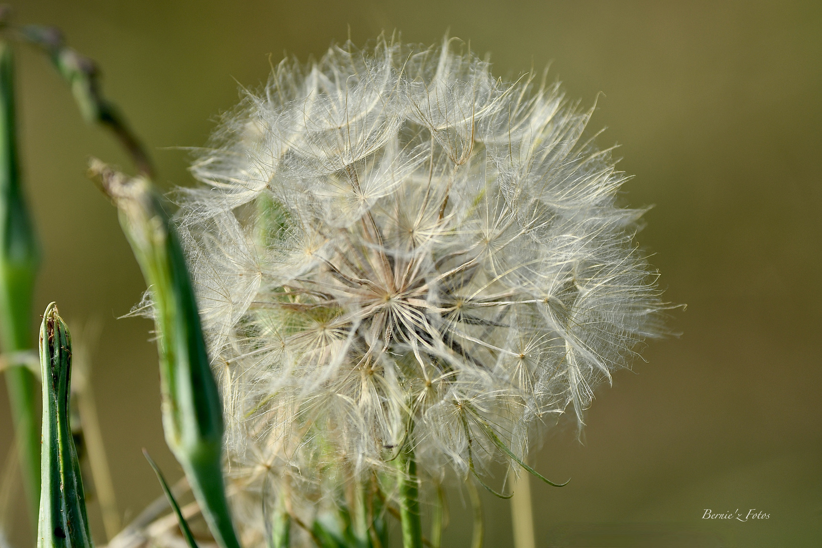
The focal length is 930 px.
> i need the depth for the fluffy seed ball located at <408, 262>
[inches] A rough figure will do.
6
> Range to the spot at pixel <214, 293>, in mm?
160
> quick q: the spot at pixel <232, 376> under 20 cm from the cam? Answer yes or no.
Yes.
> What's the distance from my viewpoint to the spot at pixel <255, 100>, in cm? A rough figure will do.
16
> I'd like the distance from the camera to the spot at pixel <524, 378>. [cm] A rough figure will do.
16
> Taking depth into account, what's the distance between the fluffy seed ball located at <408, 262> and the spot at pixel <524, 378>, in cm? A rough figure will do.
3
